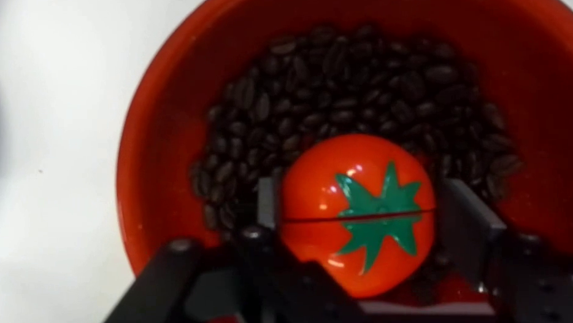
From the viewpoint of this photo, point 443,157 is 172 millimetres away.
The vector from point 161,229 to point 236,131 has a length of 48 millimetres.
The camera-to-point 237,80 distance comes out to 169 millimetres.
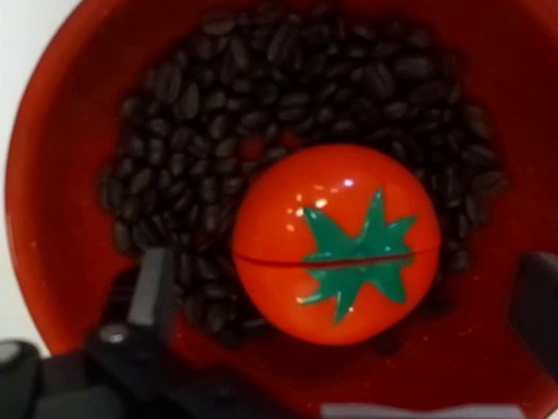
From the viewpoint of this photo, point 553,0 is 139 millimetres away.
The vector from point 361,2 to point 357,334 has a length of 93 millimetres.
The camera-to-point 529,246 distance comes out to 182 millimetres.
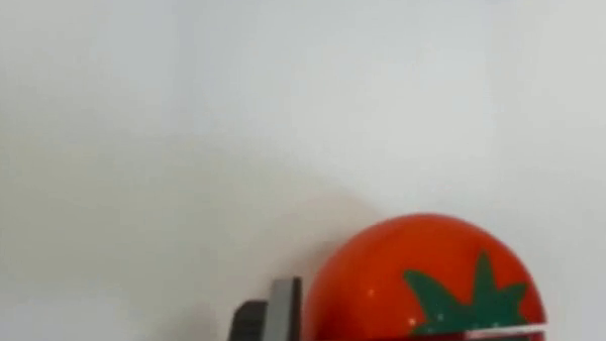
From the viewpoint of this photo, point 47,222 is 186 millimetres away.
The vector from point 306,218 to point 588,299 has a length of 92 millimetres.
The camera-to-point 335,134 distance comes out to 210 millimetres.
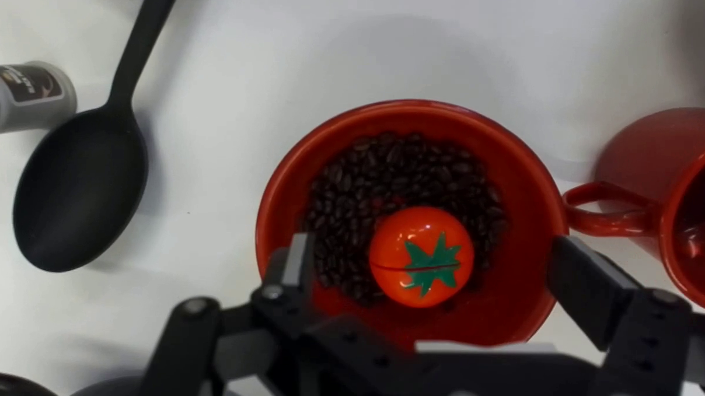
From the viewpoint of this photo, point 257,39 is 262 millimetres away.
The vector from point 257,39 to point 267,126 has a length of 53 millimetres.
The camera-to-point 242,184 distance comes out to 288 millimetres.
